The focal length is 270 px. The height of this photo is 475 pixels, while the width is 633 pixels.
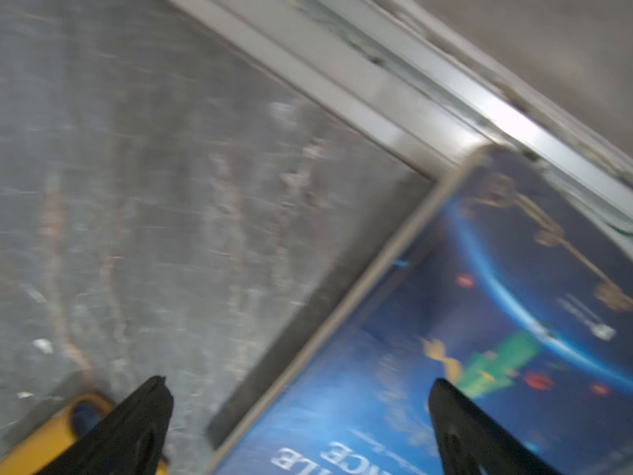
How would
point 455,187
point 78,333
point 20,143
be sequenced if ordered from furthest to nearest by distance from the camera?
1. point 78,333
2. point 20,143
3. point 455,187

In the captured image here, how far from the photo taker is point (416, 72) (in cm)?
14.1

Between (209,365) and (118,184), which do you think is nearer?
(118,184)

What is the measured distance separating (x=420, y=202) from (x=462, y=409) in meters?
0.068

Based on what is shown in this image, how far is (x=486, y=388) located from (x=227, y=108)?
156 mm

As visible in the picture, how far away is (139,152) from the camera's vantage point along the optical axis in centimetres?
11.2

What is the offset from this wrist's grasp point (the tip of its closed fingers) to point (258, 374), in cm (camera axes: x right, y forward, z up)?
(-2.5, 4.8, -1.9)

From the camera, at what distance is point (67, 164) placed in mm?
116

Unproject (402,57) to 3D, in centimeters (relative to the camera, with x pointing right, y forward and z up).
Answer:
(4.3, 13.8, 8.5)

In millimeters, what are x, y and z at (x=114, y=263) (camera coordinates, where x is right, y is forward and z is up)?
(-102, 129, -12)

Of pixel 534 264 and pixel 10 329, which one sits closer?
pixel 534 264

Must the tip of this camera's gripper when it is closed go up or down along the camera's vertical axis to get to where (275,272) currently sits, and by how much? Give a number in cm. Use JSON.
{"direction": "up", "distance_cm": 3.5}

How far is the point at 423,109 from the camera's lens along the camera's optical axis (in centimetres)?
14.4

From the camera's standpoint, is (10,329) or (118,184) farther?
(10,329)

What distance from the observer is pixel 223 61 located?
3.95 inches

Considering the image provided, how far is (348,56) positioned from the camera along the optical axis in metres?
0.138

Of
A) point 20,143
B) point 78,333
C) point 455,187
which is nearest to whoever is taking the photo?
point 455,187

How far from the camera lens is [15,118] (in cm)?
11.1

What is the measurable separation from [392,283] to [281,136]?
7.1 cm

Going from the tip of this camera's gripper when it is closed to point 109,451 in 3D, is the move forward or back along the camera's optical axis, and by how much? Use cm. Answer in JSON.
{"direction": "back", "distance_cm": 3.2}

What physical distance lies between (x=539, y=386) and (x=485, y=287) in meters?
0.053

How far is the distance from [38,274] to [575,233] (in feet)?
0.792

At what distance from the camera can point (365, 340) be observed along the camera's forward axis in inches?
4.56

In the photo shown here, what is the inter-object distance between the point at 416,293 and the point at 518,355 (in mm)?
50

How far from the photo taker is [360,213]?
114mm

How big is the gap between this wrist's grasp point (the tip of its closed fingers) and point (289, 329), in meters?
0.040

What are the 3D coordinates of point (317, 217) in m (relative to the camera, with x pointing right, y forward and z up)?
(0.000, 0.115, 0.008)
